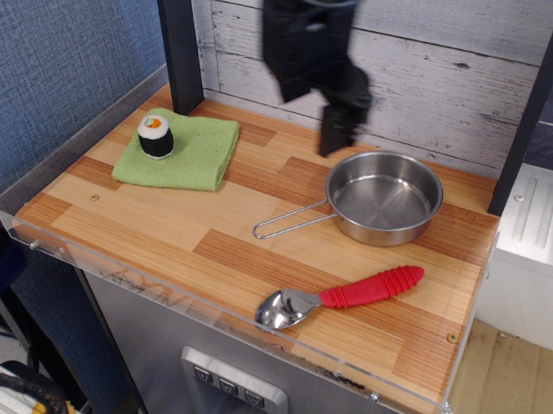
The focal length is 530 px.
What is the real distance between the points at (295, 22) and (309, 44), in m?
0.021
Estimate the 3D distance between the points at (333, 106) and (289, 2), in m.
0.067
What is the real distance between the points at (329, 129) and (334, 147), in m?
0.032
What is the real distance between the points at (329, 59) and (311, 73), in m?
0.014
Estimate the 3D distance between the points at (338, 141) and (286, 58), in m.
0.081
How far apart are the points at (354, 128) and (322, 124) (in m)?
0.025
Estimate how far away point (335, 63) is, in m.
0.314
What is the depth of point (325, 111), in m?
0.319
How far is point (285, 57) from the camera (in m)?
0.290
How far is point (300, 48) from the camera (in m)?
0.290
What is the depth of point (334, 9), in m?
0.273
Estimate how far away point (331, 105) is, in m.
0.316
